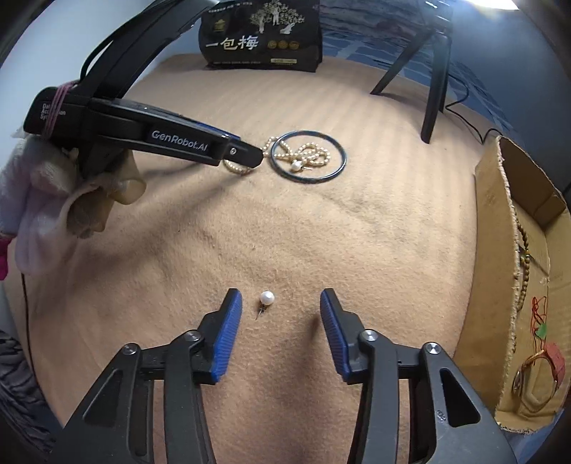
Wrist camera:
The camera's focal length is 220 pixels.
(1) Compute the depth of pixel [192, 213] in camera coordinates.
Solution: Approx. 6.7 in.
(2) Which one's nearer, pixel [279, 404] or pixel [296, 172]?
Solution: Pixel [279, 404].
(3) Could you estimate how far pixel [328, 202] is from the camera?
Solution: Approx. 6.6 in.
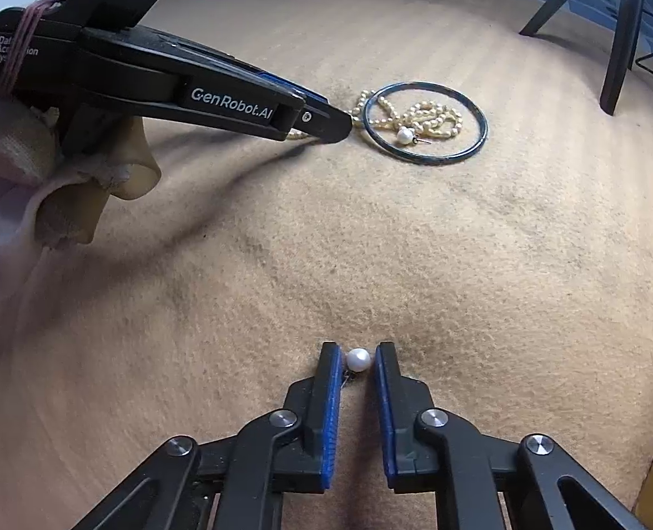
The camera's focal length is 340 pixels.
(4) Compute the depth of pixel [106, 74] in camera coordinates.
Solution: Approx. 2.9 in.
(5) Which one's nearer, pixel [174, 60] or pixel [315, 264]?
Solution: Pixel [174, 60].
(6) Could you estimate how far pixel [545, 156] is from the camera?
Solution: Approx. 6.0 in.
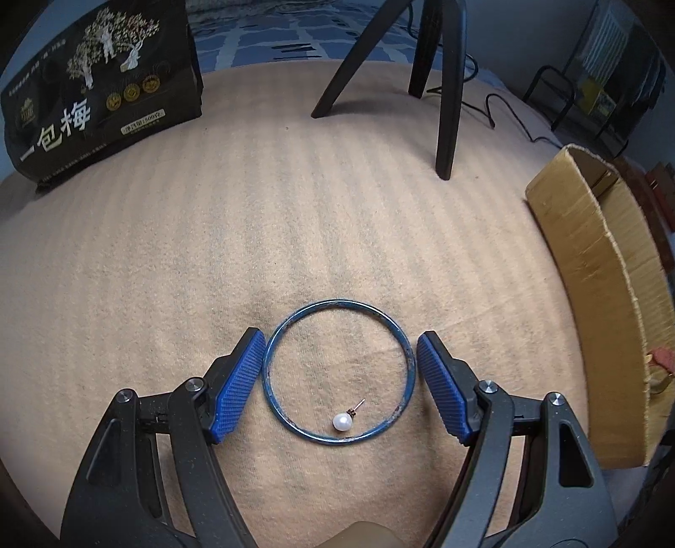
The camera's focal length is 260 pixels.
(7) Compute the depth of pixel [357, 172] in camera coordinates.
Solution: Approx. 6.6 in.
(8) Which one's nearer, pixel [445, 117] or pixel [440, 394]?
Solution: Pixel [440, 394].
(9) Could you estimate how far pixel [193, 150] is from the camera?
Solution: Approx. 6.5 in.
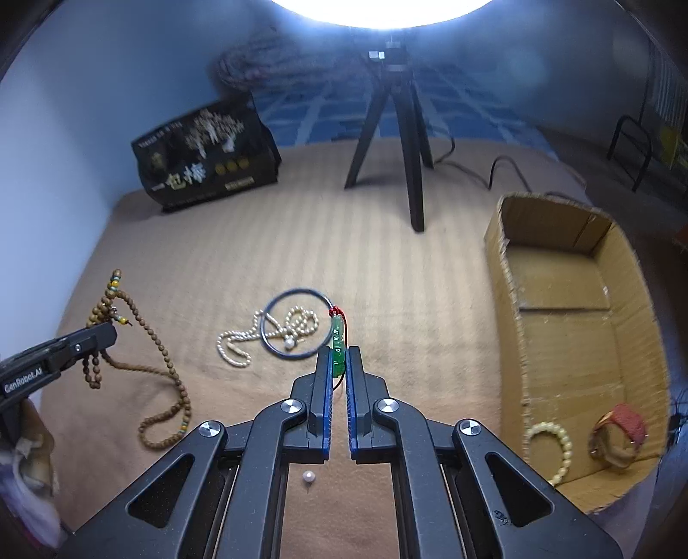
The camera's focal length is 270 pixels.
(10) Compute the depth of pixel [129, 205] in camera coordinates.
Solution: Approx. 17.9 in.
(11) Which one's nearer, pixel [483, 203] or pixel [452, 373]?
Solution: Pixel [452, 373].
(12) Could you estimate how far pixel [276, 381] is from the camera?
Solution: Approx. 8.2 in.
